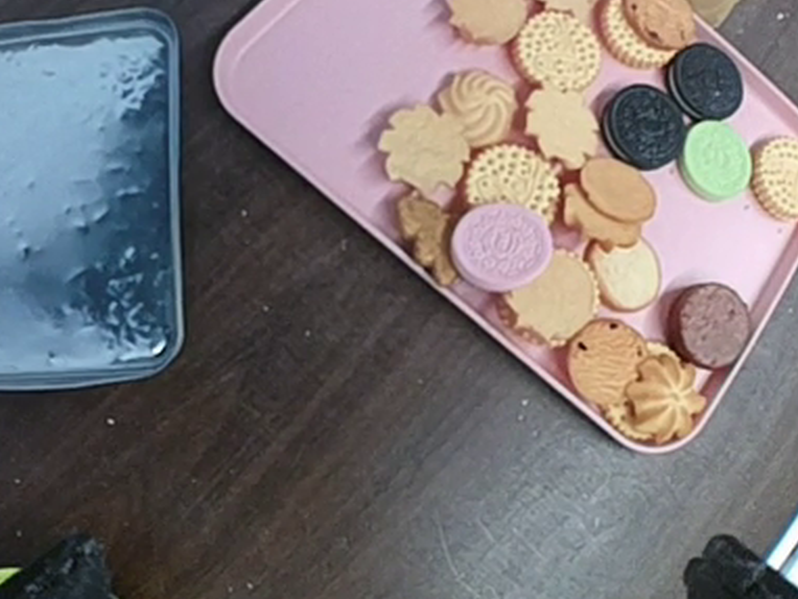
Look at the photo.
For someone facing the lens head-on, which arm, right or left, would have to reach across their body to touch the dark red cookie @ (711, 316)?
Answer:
Right.
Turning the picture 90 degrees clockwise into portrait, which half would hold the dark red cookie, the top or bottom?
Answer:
Bottom.
